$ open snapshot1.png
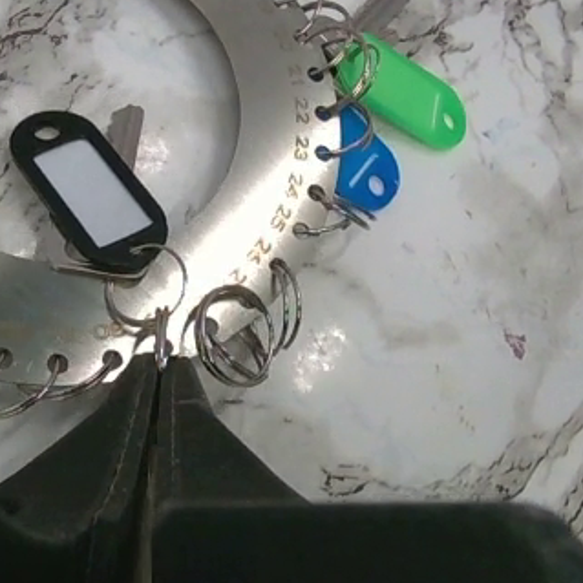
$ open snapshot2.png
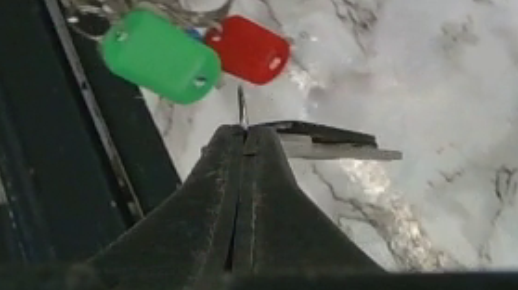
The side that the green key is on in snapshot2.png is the left.
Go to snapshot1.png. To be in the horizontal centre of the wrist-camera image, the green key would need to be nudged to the left.
